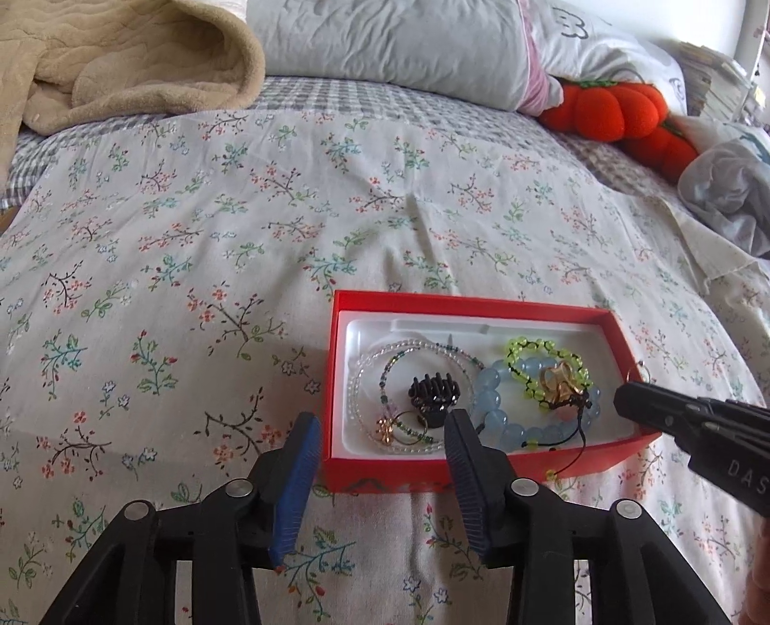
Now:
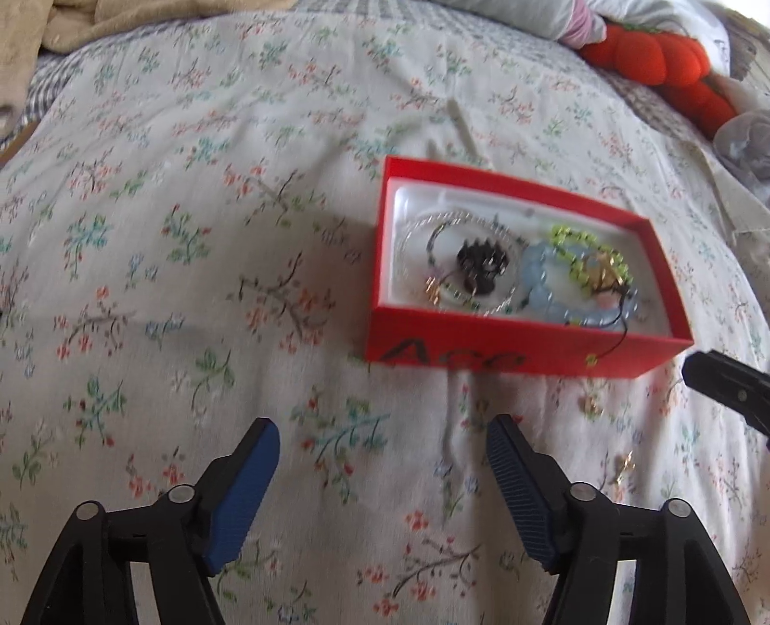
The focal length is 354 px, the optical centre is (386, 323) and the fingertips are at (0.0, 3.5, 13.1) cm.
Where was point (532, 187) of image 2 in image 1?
[486, 303]
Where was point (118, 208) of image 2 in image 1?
[90, 328]
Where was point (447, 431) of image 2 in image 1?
[413, 550]
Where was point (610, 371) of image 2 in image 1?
[578, 471]
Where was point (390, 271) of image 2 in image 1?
[342, 415]
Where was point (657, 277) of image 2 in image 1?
[621, 370]
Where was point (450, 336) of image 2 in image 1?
[404, 475]
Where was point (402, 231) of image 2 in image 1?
[355, 367]
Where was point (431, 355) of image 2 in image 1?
[390, 489]
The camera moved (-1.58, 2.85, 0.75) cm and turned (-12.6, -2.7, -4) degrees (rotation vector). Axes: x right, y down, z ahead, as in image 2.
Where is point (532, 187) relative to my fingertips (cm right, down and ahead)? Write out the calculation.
In image 1: (486, 303)
Lens distortion: too large to triangulate
Estimated depth ≈ 17.9 cm
Right of the camera ≈ 8.4 cm
Down from the camera ≈ -7.8 cm
Offset = (right, down, depth) - fingertips = (8.4, -7.8, 17.9) - (0.0, 3.5, 13.1) = (8.4, -11.3, 4.8) cm
Between the fingers? no
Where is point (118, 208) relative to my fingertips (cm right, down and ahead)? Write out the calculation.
In image 1: (90, 328)
Lens distortion: too large to triangulate
Estimated depth ≈ 19.0 cm
Right of the camera ≈ -19.2 cm
Down from the camera ≈ -8.3 cm
Offset = (right, down, depth) - fingertips = (-19.2, -8.3, 19.0) - (0.0, 3.5, 13.1) = (-19.2, -11.8, 5.9) cm
Between the fingers? no
